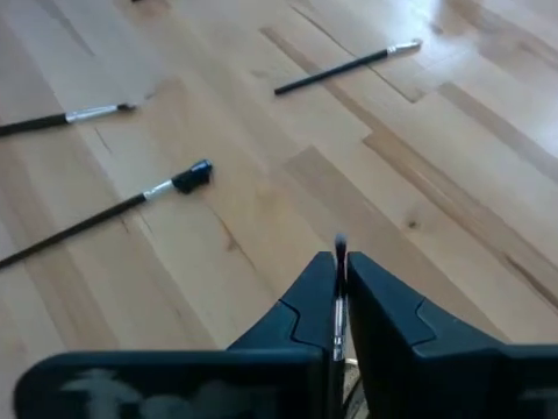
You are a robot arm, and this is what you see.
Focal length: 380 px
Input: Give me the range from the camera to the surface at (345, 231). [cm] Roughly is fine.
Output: Roughly 25 centimeters.
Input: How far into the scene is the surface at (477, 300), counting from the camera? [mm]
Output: I'd estimate 222 millimeters.
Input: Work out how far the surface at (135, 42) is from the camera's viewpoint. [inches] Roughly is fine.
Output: Somewhere near 14 inches.
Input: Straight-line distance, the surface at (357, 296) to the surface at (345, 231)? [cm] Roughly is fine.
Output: Somewhere around 17 centimeters.
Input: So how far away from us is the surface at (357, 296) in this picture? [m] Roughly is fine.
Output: Around 0.09 meters.
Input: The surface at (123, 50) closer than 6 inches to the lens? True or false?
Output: False.
